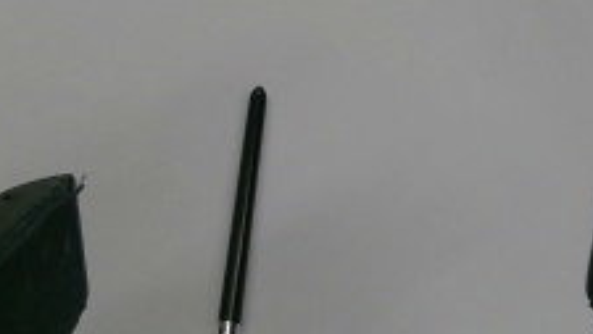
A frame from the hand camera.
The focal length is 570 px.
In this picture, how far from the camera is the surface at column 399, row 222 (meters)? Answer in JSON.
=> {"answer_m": 0.211}
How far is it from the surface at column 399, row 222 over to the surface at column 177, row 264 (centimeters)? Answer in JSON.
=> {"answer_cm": 8.1}
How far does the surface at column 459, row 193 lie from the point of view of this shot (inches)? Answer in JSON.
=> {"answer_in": 8.6}
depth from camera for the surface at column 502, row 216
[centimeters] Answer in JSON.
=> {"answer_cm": 21.5}
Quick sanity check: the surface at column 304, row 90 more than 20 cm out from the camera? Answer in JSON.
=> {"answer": true}
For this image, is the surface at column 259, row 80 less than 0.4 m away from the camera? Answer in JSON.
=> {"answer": true}
